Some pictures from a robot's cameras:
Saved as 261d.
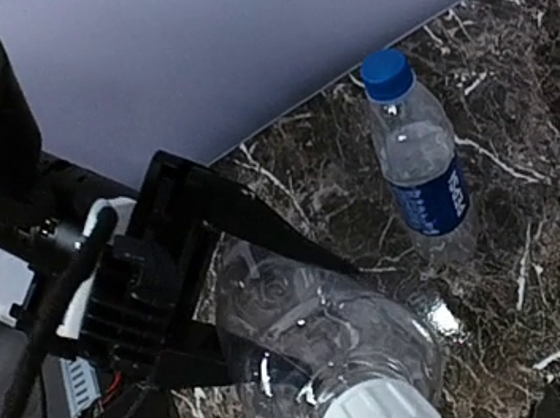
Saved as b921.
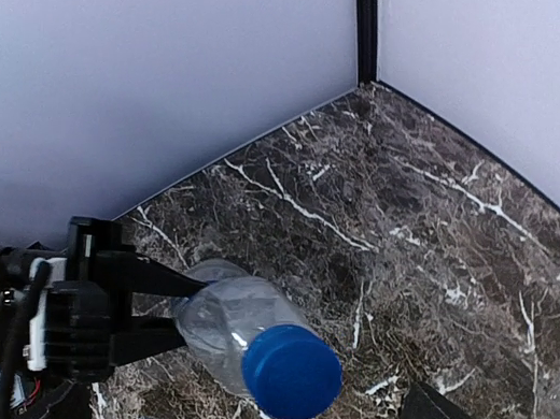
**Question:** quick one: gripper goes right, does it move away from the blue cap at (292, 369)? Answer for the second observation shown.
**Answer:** nope

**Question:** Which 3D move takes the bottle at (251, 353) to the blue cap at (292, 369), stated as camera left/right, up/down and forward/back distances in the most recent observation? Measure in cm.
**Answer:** right 1.3 cm, down 0.4 cm, back 0.5 cm

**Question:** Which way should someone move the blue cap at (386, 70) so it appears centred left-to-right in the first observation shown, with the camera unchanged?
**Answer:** left

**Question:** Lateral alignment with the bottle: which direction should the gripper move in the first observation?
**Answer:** right

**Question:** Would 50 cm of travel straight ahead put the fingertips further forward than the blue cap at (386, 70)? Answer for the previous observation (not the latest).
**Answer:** yep

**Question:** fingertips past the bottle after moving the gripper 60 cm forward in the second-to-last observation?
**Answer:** yep

